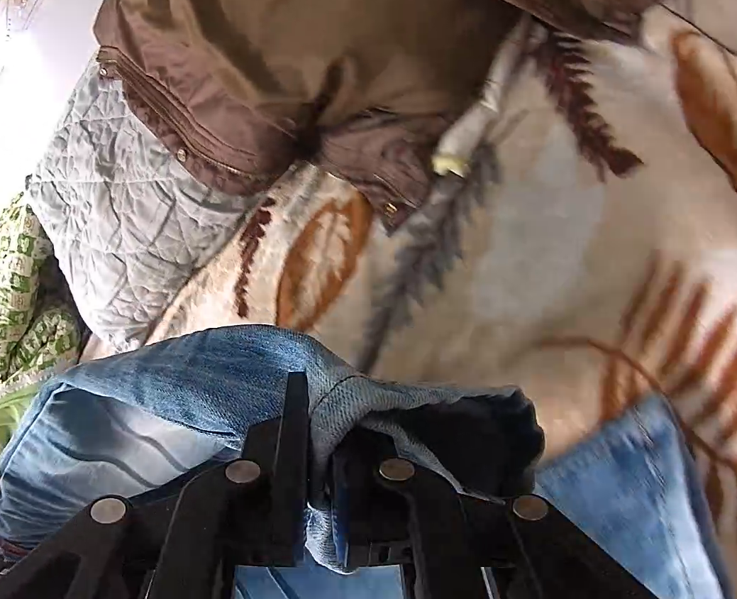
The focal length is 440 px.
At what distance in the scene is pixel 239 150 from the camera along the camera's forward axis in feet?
1.055

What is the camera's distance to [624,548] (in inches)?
5.81

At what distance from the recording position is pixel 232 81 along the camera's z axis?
29.3 cm

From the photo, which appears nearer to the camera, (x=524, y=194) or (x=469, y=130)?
(x=524, y=194)

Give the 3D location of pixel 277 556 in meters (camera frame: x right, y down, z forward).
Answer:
(-0.014, 0.045, 0.065)

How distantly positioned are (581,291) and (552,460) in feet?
0.289

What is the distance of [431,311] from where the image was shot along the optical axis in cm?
28.5

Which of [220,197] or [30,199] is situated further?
[30,199]

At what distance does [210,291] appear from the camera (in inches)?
19.84

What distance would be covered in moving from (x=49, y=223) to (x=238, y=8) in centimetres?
52.4

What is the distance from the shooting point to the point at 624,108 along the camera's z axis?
21.6cm

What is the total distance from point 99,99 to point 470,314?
1.785 feet

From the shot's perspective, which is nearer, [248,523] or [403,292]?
[248,523]

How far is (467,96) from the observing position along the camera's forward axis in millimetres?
289

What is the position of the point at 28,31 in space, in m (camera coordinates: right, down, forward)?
(-0.663, -0.532, 0.544)

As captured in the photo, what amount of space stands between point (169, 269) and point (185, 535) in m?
0.497

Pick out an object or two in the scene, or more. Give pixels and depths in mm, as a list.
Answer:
- blanket (622,224): 209 mm

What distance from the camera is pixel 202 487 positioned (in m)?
0.070
